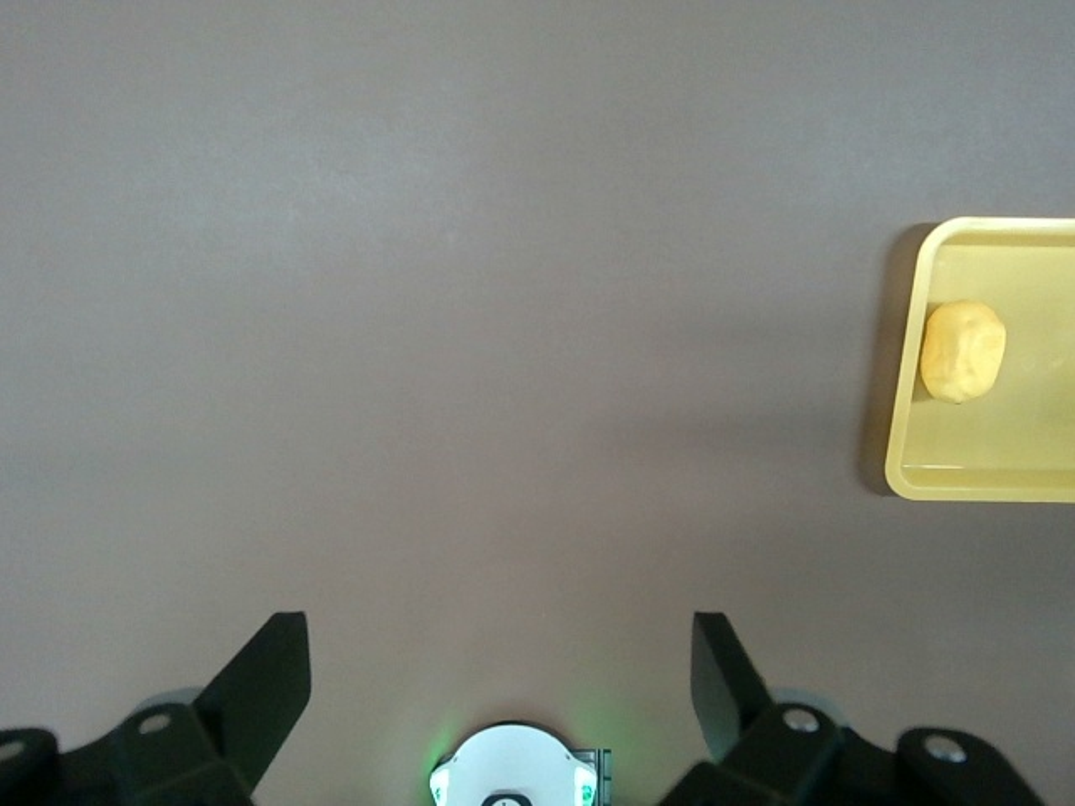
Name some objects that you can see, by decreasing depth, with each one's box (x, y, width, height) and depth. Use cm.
white round device: [430, 724, 168, 82]; 70.0 cm
yellow plastic tray: [885, 218, 190, 284]; 61.5 cm
yellow potato: [920, 301, 86, 102]; 56.6 cm

